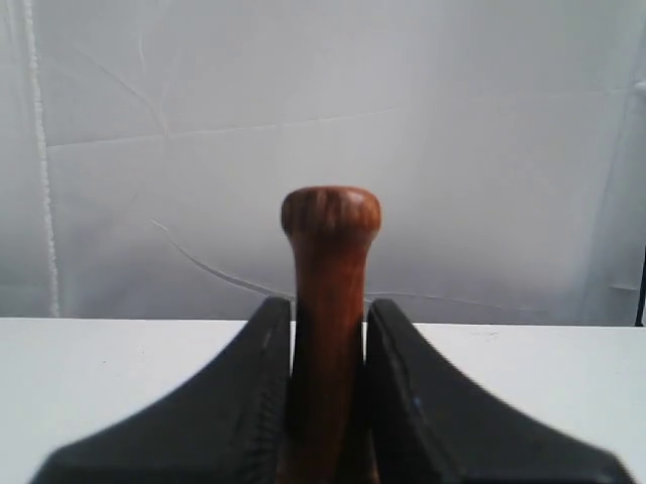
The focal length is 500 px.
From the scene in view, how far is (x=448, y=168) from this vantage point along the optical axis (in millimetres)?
513

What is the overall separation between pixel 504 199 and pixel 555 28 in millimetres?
169

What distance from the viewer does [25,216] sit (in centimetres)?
50.4

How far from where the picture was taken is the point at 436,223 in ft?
1.75

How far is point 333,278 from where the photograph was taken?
0.11 m

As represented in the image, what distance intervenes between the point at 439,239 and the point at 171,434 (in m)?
0.50

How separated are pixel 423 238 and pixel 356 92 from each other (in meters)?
0.17

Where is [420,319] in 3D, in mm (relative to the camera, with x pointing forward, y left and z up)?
(569, -112, -111)

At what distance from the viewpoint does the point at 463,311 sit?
0.57 m

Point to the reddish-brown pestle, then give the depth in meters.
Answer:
(329, 304), 0.108 meters

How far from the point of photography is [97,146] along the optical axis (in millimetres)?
486

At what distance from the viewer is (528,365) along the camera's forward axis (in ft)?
1.39

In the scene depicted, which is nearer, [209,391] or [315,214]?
[209,391]

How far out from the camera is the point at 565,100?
496 mm

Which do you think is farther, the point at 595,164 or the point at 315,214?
the point at 595,164

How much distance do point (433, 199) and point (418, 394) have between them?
464 mm

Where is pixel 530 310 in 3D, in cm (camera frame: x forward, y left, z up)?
(57.3, -23.8, -10.1)

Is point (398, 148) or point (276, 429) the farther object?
point (398, 148)
